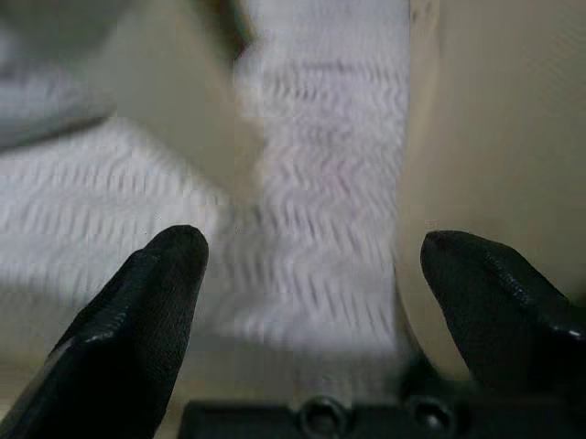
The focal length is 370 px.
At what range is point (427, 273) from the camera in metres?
0.107

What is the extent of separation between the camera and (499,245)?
0.082 meters

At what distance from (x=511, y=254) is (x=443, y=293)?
0.077ft

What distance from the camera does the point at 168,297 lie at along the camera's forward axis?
7.6 centimetres

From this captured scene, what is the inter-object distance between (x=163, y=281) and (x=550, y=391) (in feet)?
0.233

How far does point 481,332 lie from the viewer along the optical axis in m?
0.078

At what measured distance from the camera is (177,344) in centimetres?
8.0

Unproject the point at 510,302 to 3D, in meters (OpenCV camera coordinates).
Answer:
(0.040, 0.016, 0.067)

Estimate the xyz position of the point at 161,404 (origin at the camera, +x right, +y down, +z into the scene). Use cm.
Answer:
(-2.6, 3.8, 7.3)

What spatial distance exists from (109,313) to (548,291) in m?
0.077

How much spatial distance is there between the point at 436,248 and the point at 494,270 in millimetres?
26

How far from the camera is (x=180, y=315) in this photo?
8.3 cm

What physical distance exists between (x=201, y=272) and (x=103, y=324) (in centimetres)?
4.4

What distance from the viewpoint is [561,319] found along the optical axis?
0.197ft

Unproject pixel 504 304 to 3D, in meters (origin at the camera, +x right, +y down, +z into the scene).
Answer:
(0.039, 0.016, 0.069)

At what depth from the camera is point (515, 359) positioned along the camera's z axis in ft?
0.220

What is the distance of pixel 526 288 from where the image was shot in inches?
2.63
